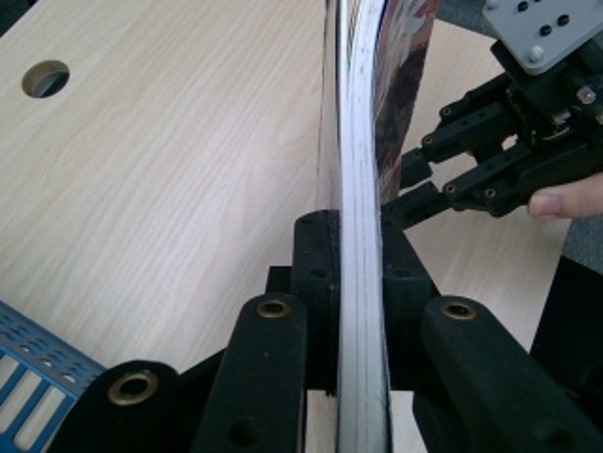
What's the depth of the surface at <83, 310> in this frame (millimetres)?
Around 334 millimetres.
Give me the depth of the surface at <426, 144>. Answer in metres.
Around 0.253 metres.
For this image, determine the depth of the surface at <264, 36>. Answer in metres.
Around 0.428 metres.
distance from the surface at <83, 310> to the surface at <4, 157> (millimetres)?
Around 181 millimetres.
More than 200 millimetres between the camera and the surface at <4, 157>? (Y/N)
Y.
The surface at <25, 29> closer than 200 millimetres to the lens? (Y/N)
N.
